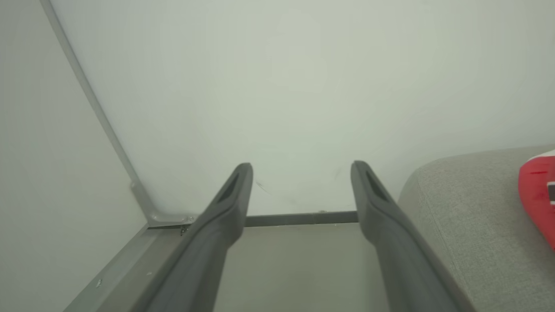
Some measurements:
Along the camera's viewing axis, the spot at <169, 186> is 965 mm out.
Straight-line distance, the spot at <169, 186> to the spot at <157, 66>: 431 mm.
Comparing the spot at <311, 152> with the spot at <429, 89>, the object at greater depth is the spot at <311, 152>.
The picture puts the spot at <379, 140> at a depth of 705 mm.
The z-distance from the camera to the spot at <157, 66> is 768 mm.
